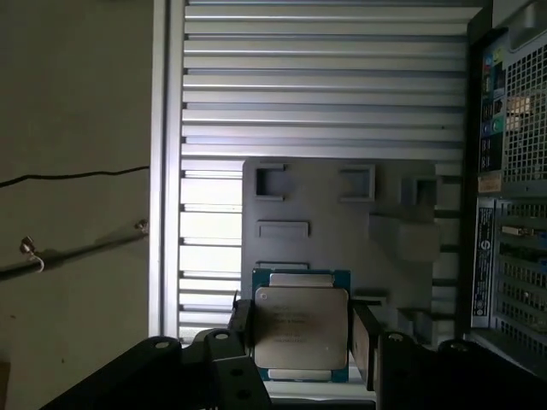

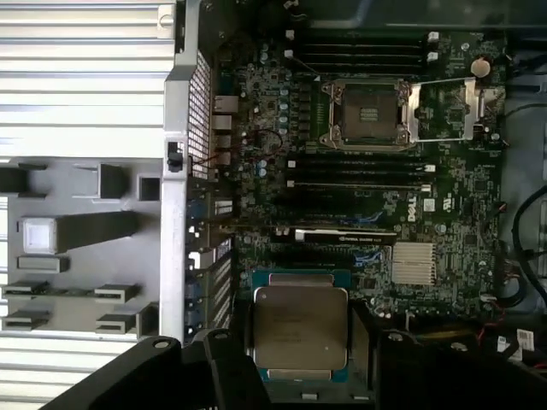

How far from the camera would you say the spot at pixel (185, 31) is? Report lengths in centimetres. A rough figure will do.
Roughly 24 centimeters from the viewpoint.

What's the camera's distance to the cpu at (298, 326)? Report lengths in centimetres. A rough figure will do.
I'd estimate 15 centimeters.

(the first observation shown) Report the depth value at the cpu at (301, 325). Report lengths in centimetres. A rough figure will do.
Around 15 centimeters.

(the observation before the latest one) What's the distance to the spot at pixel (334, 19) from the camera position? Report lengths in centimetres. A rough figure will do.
38 centimeters from the camera.

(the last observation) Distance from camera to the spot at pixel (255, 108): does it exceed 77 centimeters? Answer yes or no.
No.

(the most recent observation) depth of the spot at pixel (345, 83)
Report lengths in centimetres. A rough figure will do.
That's 36 centimeters.

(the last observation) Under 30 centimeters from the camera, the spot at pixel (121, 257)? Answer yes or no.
No.

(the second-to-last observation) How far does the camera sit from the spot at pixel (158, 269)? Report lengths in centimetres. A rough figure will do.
I'd say 40 centimeters.

